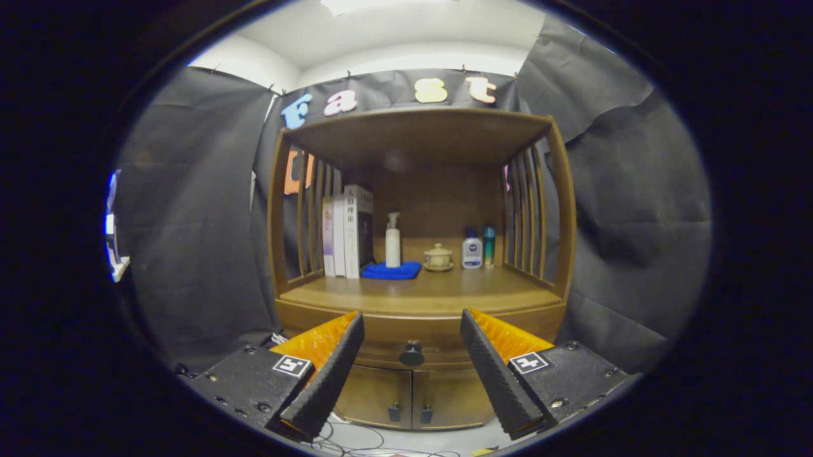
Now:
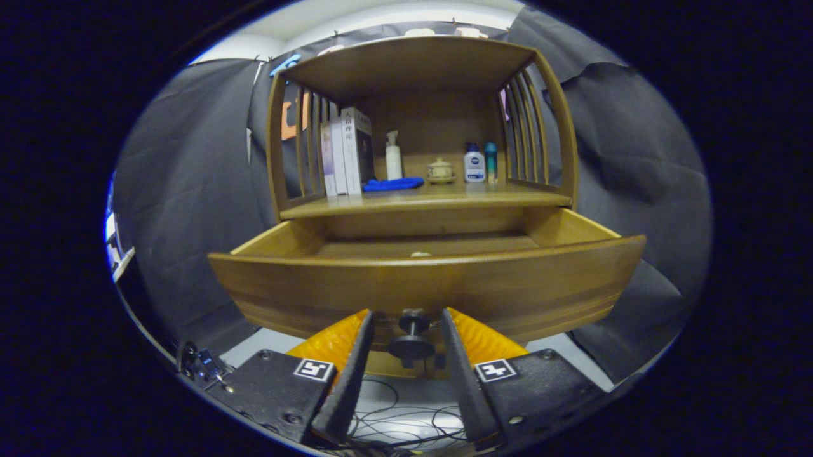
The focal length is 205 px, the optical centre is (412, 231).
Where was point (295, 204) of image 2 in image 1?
[294, 286]
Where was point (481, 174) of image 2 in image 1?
[478, 261]
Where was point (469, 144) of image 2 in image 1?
[469, 229]
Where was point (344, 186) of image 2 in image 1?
[342, 270]
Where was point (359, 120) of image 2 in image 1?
[362, 200]
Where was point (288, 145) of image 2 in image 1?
[290, 200]
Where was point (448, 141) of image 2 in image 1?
[448, 220]
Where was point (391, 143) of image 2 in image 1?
[392, 226]
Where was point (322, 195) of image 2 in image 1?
[320, 274]
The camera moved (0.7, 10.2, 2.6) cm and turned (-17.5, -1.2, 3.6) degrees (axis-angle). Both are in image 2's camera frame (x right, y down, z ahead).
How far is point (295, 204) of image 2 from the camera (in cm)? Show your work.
In image 1: (294, 286)
Lens distortion: too large to triangulate
Depth by eye ≈ 37.9 cm
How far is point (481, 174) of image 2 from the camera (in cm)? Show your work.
In image 1: (478, 261)
Lens distortion: too large to triangulate
Depth by eye ≈ 57.1 cm
